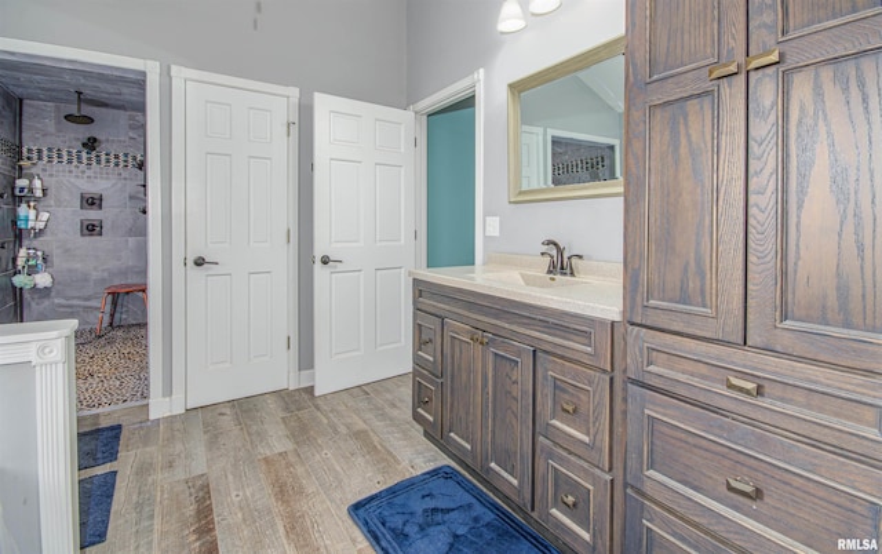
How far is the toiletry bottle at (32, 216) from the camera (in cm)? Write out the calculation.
Edges: (32, 200), (32, 228)
Actual span ≈ 29.9 cm
Apparent span = 228 - 200 = 28 px
Focal length ≈ 450 px
Depth = focal length · actual span / apparent span = 450 · 29.9 / 28 = 480.5 cm
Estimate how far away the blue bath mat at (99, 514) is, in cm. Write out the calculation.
Edges: (97, 474), (97, 545)
Actual span ≈ 29.2 cm
Apparent span = 545 - 474 = 71 px
Depth = focal length · actual span / apparent span = 450 · 29.2 / 71 = 185.1 cm
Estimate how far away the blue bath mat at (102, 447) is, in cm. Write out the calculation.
Edges: (121, 425), (79, 470)
Actual span ≈ 32.9 cm
Apparent span = √((121 - 79)² + (470 - 425)²) = 62 px
Depth = focal length · actual span / apparent span = 450 · 32.9 / 62 = 238.8 cm
